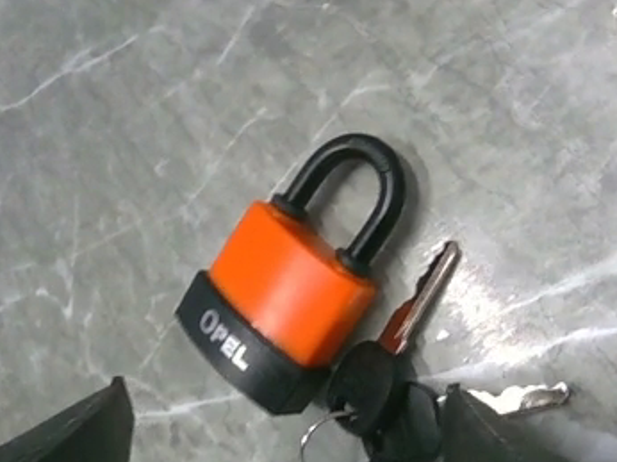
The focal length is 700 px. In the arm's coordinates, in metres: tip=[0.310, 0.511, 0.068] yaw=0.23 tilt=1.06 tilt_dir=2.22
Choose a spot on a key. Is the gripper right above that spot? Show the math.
Key: at (370, 379)
Where the gripper would land: (371, 395)
Gap right in the picture ≈ -0.001 m
Gap up in the picture ≈ 0.004 m
Picture right, in the arm's axes = (cos(yaw), sin(yaw)) = (cos(0.23), sin(0.23)) = (0.974, 0.228)
Picture up, in the arm's axes = (-sin(yaw), cos(yaw)) = (-0.228, 0.974)
Move = gap right · picture right + gap up · picture up = -0.001 · (0.974, 0.228) + 0.004 · (-0.228, 0.974) = (-0.002, 0.004) m
Target = tip + move = (0.310, 0.511) + (-0.002, 0.004) = (0.308, 0.515) m
Length of the move = √((-0.002)² + 0.004²) = 0.004 m
Lined up (within 0.02 m)? 0.004 < 0.02, so yes
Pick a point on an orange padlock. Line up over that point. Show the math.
Orange padlock: at (282, 298)
Where the gripper would land: (371, 395)
Gap right in the picture ≈ -0.018 m
Gap up in the picture ≈ 0.025 m
Picture right, in the arm's axes = (cos(yaw), sin(yaw)) = (cos(0.23), sin(0.23)) = (0.974, 0.228)
Picture up, in the arm's axes = (-sin(yaw), cos(yaw)) = (-0.228, 0.974)
Move = gap right · picture right + gap up · picture up = -0.018 · (0.974, 0.228) + 0.025 · (-0.228, 0.974) = (-0.023, 0.020) m
Target = tip + move = (0.310, 0.511) + (-0.023, 0.020) = (0.287, 0.531) m
Length of the move = √((-0.023)² + 0.020²) = 0.030 m
Lined up already (within 0.02 m)? 0.030 ≥ 0.02, so no
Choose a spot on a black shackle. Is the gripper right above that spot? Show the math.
Black shackle: at (370, 150)
Where the gripper would land: (371, 395)
Gap right in the picture ≈ 0.001 m
Gap up in the picture ≈ 0.062 m
Picture right, in the arm's axes = (cos(yaw), sin(yaw)) = (cos(0.23), sin(0.23)) = (0.974, 0.228)
Picture up, in the arm's axes = (-sin(yaw), cos(yaw)) = (-0.228, 0.974)
Move = gap right · picture right + gap up · picture up = 0.001 · (0.974, 0.228) + 0.062 · (-0.228, 0.974) = (-0.013, 0.061) m
Target = tip + move = (0.310, 0.511) + (-0.013, 0.061) = (0.297, 0.572) m
Length of the move = √((-0.013)² + 0.061²) = 0.062 m
Lined up (within 0.02 m)? 0.062 ≥ 0.02, so no
